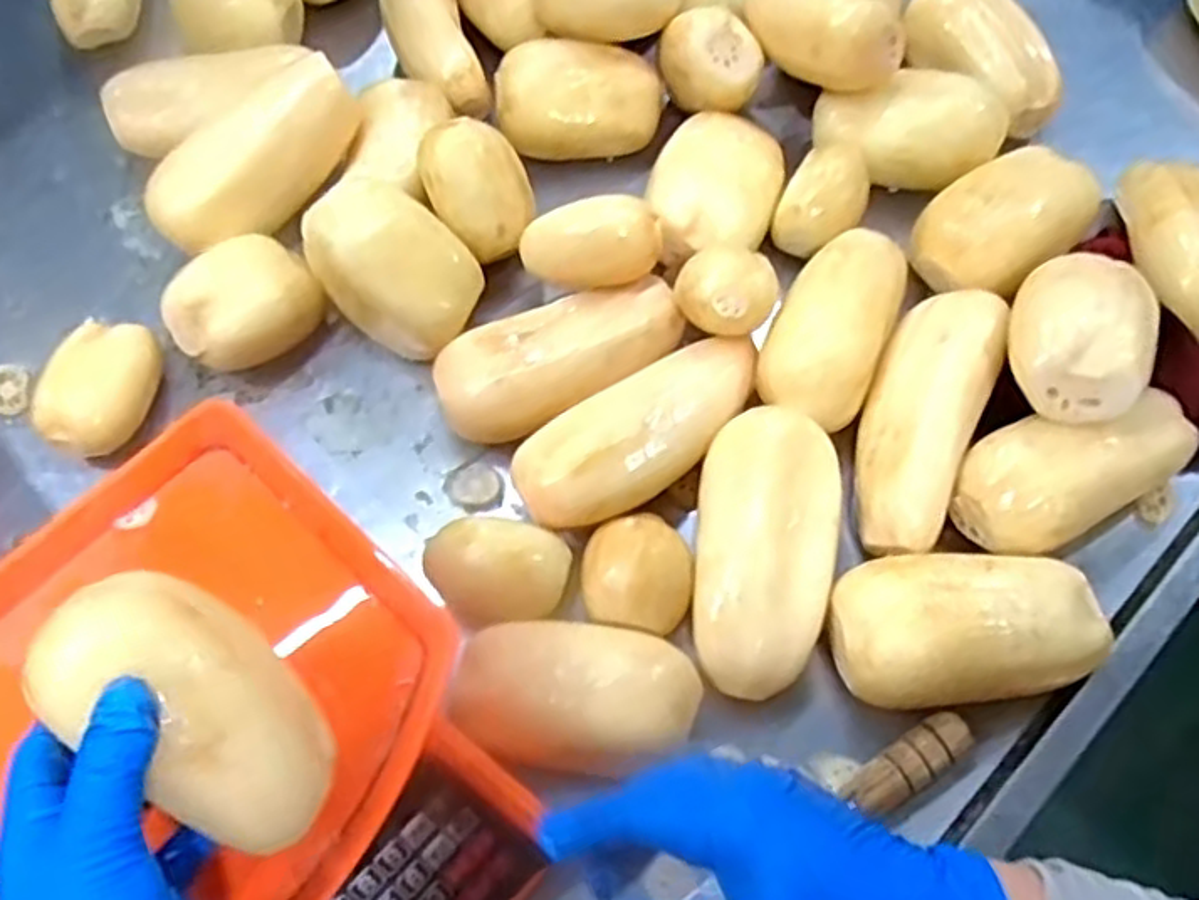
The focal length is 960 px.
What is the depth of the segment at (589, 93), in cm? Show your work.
Edges: (494, 99), (664, 99)
Physical size ≈ 12.4 cm
Apparent size = 664 - 494 = 170 px
Distance from the camera = focal length * physical size / apparent size = 960 * 12.4 / 170 = 70.0 cm
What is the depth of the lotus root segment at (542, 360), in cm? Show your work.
Edges: (440, 403), (684, 318)
Physical size ≈ 16.3 cm
Apparent size = sqrt((684 - 440)^2 + (403 - 318)^2) = 258 px
Distance from the camera = focal length * physical size / apparent size = 960 * 16.3 / 258 = 60.7 cm
